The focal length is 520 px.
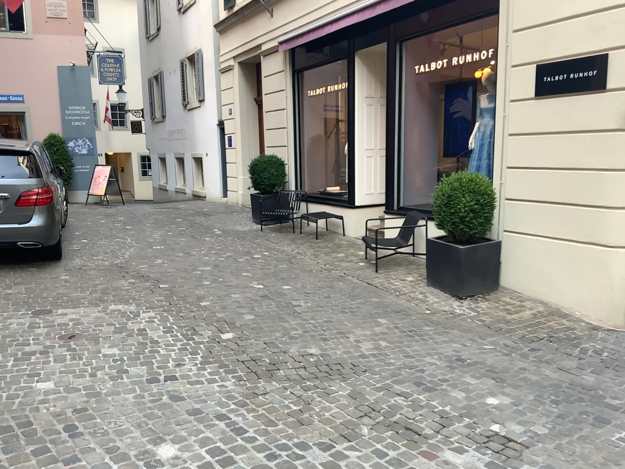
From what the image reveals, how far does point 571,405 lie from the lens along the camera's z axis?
11.6ft

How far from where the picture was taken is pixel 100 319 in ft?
15.1

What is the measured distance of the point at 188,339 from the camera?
427 centimetres

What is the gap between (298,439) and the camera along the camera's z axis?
280 centimetres

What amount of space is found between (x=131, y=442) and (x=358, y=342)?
2.28 metres

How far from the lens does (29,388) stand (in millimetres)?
3193

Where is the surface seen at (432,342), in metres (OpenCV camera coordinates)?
(1.12, 0.96, 4.66)

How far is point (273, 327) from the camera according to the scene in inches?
186

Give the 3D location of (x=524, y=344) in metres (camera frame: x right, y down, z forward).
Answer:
(2.01, 1.01, 4.82)

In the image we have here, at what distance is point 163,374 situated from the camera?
356 cm

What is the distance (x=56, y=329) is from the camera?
4305mm

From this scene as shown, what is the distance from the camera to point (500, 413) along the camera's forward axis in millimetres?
3328

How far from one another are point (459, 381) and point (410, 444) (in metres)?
1.10

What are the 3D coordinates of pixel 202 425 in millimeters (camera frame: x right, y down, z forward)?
(-581, 1056, 2895)
